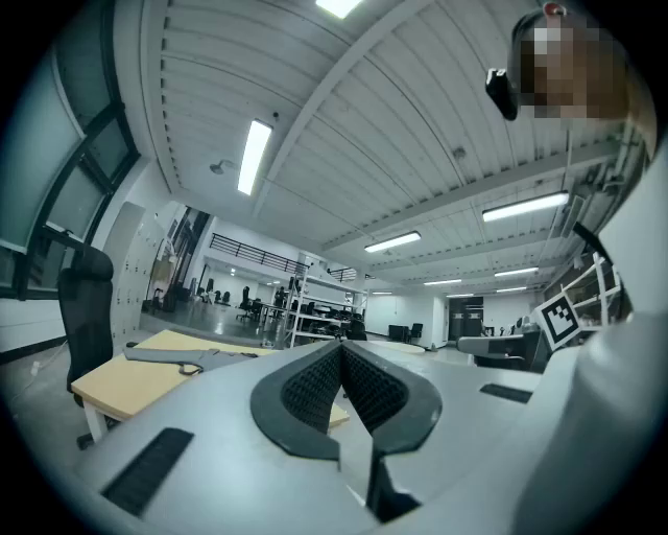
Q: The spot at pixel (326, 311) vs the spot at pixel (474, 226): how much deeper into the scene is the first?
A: 1.27 m
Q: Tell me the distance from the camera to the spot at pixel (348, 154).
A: 1.61 m
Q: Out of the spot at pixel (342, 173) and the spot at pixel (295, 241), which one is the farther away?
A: The spot at pixel (295, 241)
